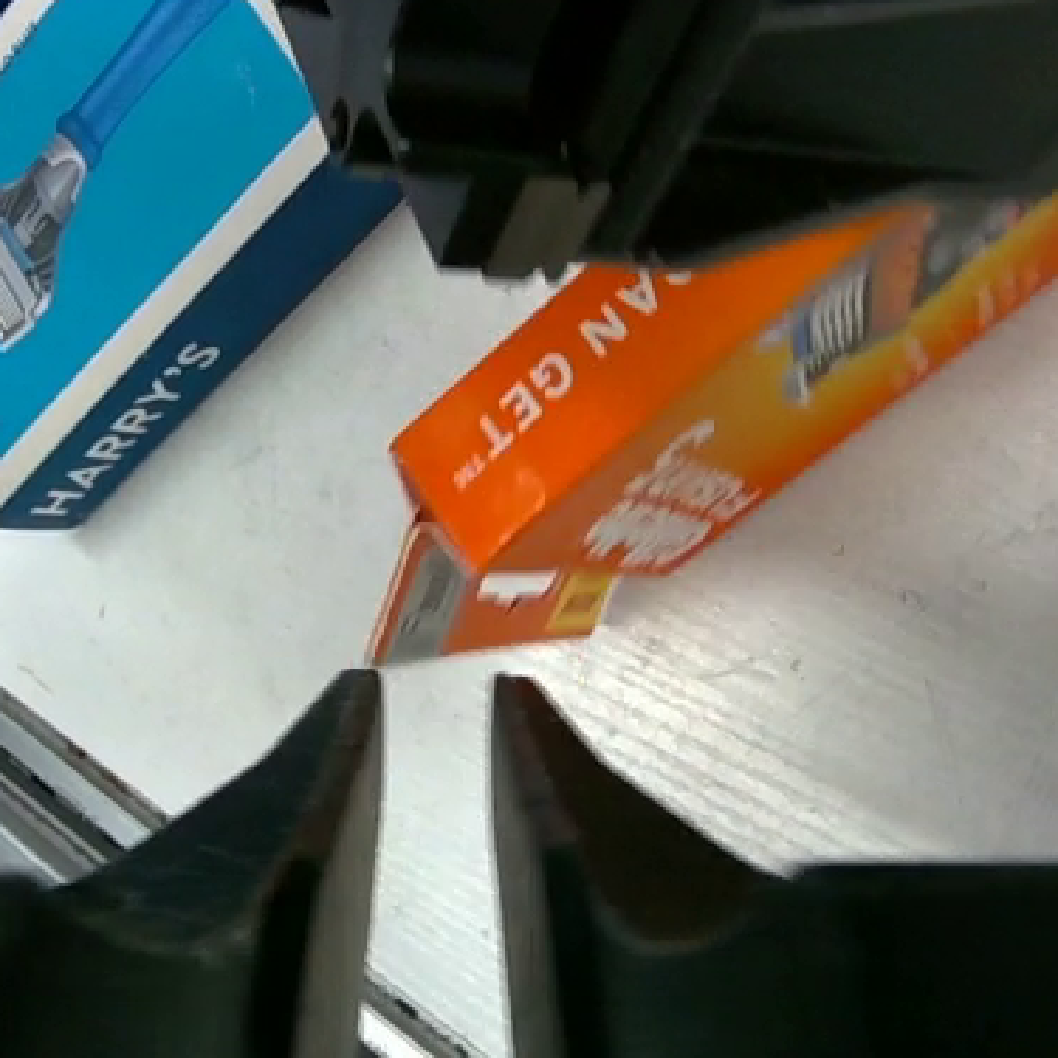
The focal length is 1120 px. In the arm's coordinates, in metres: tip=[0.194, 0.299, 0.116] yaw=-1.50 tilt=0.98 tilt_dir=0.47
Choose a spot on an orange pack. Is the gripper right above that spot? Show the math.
Orange pack: pixel (653, 402)
Going straight down, the gripper lands at: (682, 627)
Gap right in the picture ≈ 0.029 m (measured in the arm's xy plane; from this camera angle, the point appears left of the landing spot)
Gap up in the picture ≈ 0.037 m
Picture right, in the arm's axes = (cos(yaw), sin(yaw)) = (cos(-1.50), sin(-1.50)) = (0.071, -0.997)
Picture up, in the arm's axes = (-sin(yaw), cos(yaw)) = (0.997, 0.071)
Move = gap right * picture right + gap up * picture up = 0.029 * (0.071, -0.997) + 0.037 * (0.997, 0.071) = (0.039, -0.026) m
New position = tip + move = (0.194, 0.299) + (0.039, -0.026) = (0.233, 0.273) m
Distance to move = sqrt(0.039^2 + (-0.026)^2) = 0.047 m
Lined up (within 0.02 m)? 0.047 >= 0.02, so no
